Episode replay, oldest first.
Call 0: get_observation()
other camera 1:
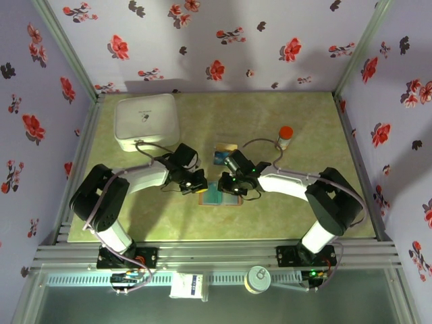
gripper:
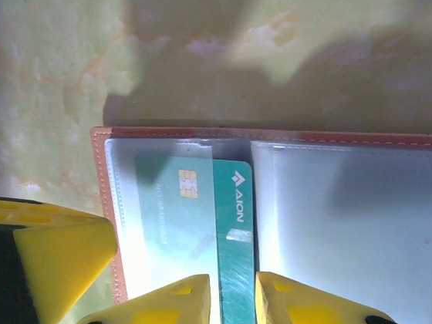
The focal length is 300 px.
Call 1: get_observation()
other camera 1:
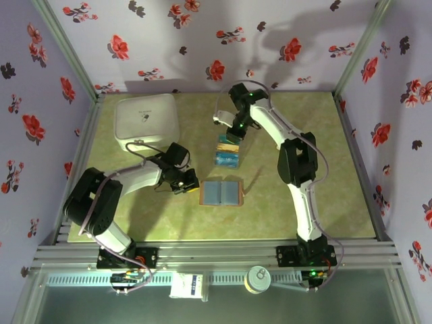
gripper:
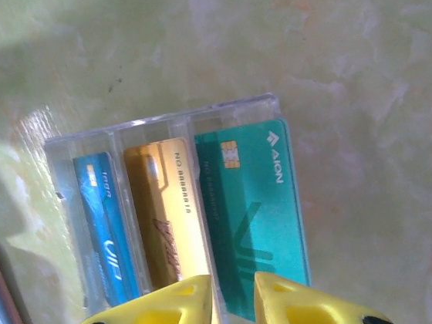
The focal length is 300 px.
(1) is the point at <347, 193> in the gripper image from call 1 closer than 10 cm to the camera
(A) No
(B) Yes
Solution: (A)
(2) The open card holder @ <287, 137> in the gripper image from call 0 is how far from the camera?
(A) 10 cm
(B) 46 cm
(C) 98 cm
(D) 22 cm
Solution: (A)
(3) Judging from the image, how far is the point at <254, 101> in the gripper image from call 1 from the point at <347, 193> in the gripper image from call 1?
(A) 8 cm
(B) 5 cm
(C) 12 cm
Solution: (A)
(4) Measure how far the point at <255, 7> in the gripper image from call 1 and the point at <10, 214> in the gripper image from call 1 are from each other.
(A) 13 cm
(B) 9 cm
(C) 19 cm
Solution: (C)
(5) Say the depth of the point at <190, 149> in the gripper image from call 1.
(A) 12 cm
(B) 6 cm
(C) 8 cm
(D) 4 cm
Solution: (A)
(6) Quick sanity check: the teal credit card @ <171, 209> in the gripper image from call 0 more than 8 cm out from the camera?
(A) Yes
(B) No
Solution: (A)
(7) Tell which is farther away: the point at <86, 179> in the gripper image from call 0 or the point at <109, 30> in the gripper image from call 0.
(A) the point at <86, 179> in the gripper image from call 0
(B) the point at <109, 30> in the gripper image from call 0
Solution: (A)
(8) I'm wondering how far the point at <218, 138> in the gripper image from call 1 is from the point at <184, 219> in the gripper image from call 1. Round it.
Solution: 4 cm
